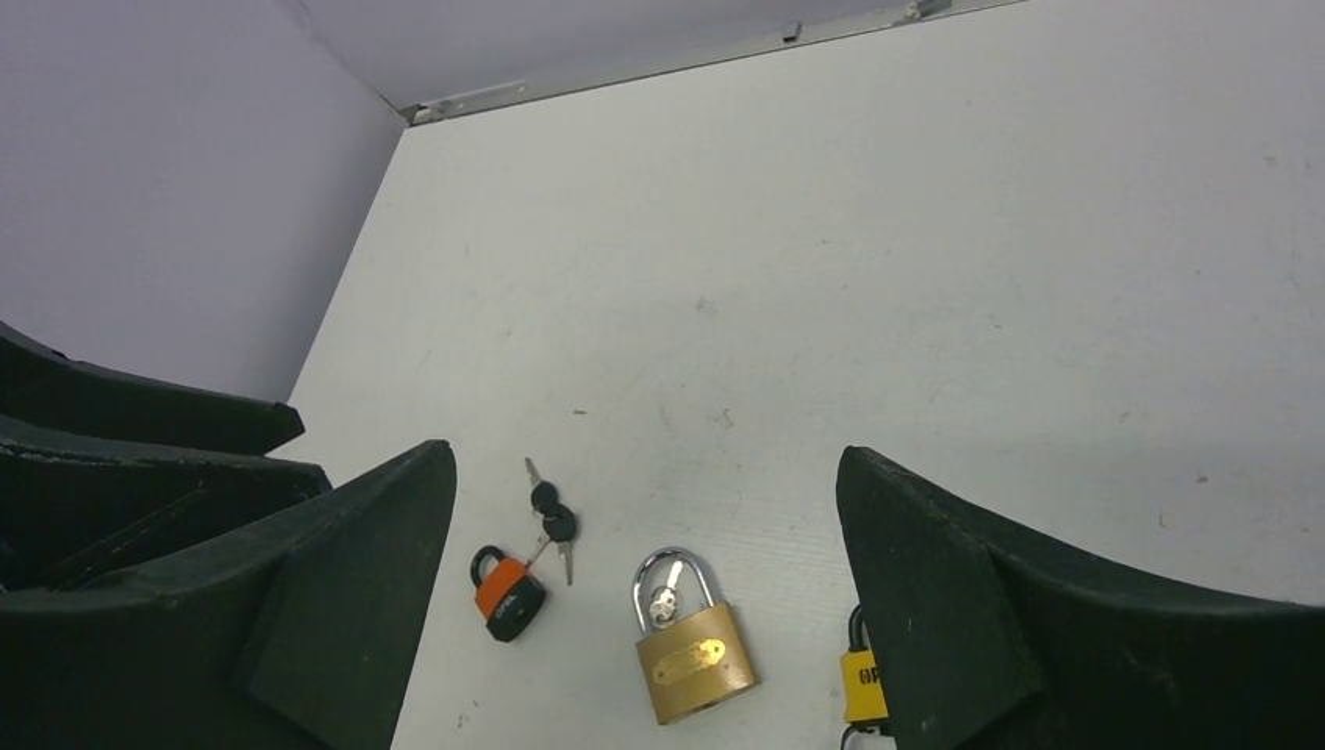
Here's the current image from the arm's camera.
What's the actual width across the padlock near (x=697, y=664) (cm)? 6.4 cm
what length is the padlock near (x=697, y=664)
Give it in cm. 10.4 cm
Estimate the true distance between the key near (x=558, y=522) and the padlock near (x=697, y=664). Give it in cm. 15.0 cm
